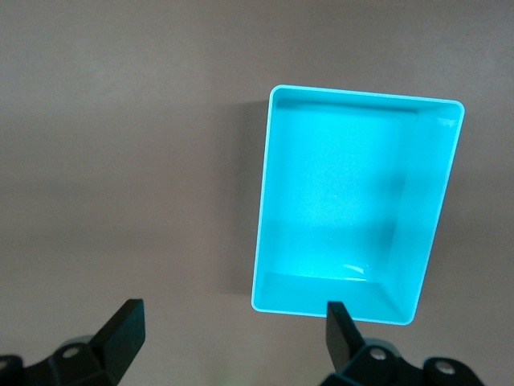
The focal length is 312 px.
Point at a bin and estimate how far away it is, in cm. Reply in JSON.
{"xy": [337, 184], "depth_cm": 45.5}
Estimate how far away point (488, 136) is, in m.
0.423
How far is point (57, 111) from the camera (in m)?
0.434
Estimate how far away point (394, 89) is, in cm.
41.2
